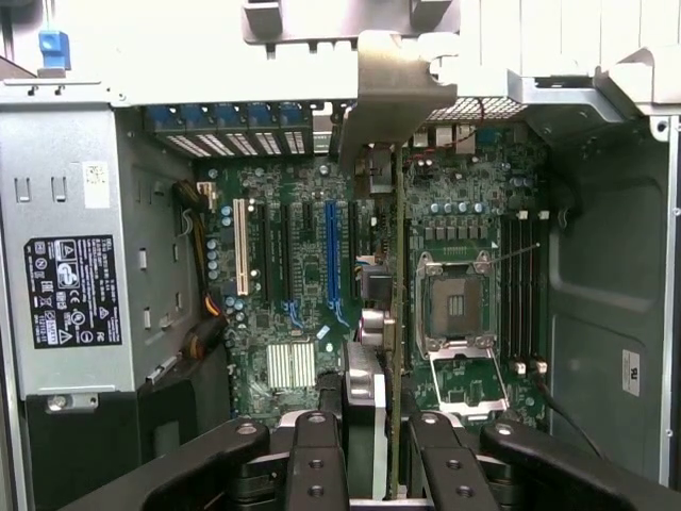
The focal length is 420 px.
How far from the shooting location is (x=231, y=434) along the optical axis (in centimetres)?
9.7

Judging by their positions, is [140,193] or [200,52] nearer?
[140,193]

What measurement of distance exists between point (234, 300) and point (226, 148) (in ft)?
0.443

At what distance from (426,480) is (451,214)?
33.3cm

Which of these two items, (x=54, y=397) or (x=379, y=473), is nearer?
(x=379, y=473)

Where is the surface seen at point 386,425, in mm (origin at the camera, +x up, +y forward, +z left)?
(-48, 121, -14)

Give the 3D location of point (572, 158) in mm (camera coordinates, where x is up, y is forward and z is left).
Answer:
(87, 354, -199)

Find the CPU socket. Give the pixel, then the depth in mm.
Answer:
(457,307), 397 mm

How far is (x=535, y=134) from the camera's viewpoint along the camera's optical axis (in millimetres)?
372

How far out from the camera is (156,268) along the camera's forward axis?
0.289 m

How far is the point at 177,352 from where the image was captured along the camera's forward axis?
0.317 m

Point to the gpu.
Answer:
[394,320]

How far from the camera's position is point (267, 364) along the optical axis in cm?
38.9

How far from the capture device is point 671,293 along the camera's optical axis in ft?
0.831

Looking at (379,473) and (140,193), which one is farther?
(140,193)

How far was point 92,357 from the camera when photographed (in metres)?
0.243

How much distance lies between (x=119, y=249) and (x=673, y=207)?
0.328m

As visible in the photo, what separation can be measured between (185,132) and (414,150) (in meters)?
0.200

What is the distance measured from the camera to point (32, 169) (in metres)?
0.233
